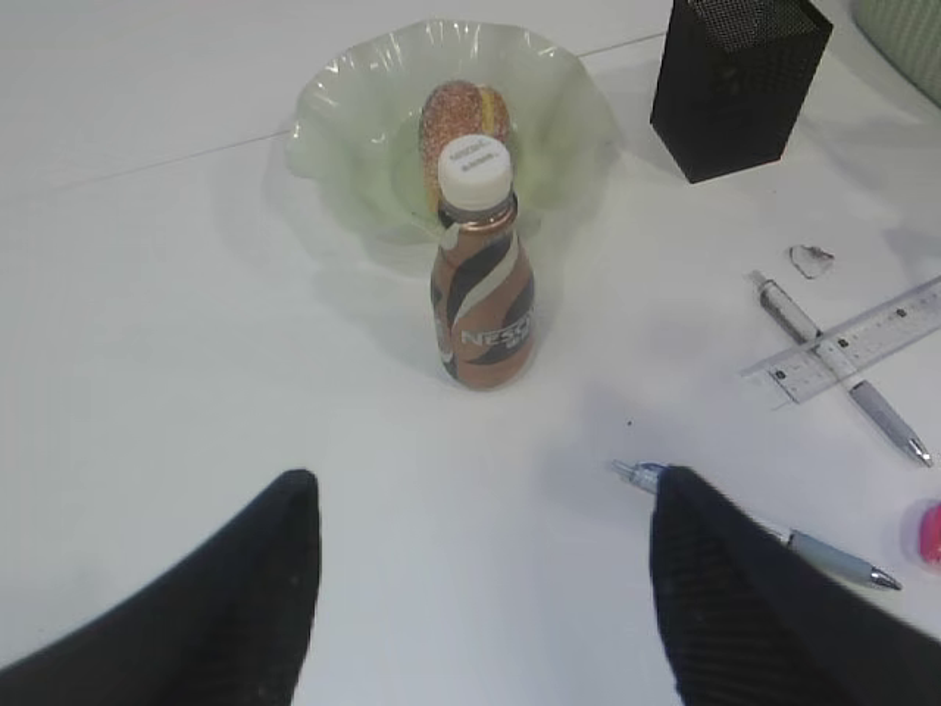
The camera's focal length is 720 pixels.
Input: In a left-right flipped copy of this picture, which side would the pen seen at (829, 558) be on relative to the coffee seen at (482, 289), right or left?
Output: left
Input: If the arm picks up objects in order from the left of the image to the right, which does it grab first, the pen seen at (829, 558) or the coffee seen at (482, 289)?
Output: the coffee
